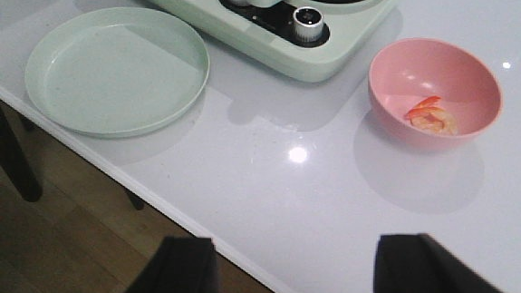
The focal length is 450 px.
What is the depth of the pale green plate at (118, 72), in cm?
45.0
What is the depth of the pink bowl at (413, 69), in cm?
46.4
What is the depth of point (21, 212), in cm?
119.4
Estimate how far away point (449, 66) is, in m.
0.487
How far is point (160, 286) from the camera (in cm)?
8.8
